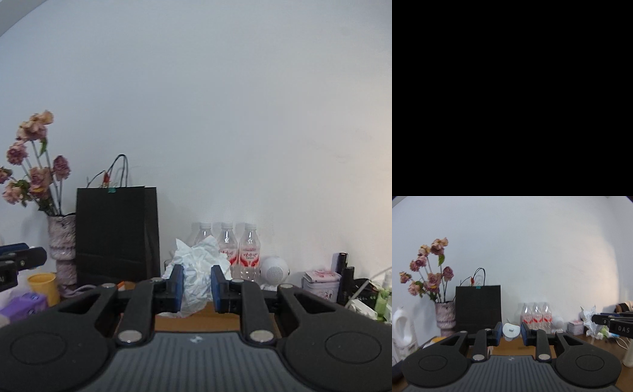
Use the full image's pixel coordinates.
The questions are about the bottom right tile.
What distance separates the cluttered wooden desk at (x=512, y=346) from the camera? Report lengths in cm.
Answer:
53.2cm, roughly.
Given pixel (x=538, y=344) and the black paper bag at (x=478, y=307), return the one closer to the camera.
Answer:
Pixel (x=538, y=344) is nearer the lens.
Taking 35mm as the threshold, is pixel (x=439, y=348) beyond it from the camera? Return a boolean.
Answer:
true
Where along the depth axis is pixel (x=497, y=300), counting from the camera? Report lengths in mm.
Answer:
Maybe 565mm.
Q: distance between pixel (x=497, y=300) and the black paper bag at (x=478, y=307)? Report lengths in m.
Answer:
Just about 0.107m.
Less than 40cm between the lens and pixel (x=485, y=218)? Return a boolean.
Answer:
false
